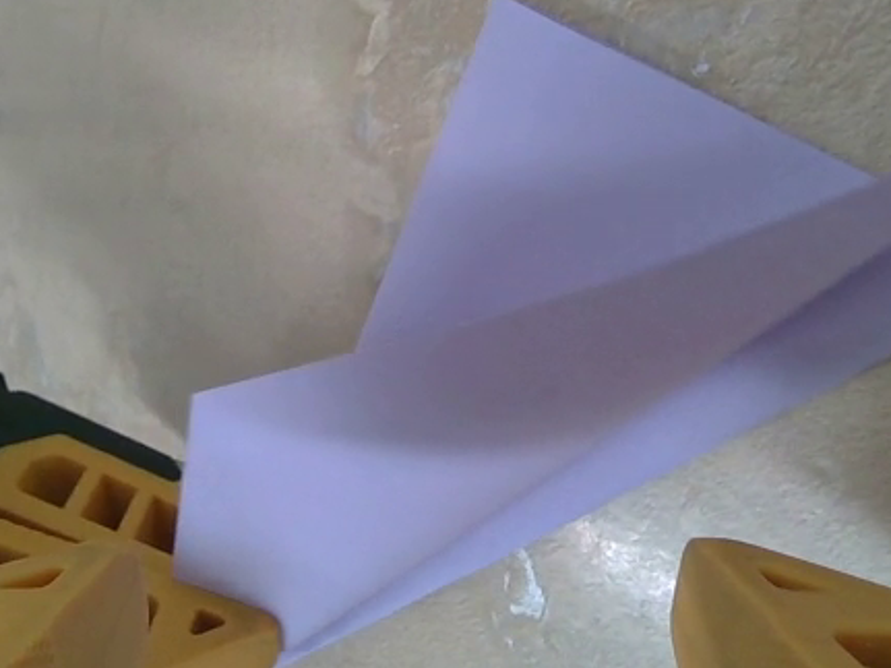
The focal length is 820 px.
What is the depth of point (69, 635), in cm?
7.6
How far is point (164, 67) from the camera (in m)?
0.22
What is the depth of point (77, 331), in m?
0.27
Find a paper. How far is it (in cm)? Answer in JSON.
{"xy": [631, 271], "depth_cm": 12.1}
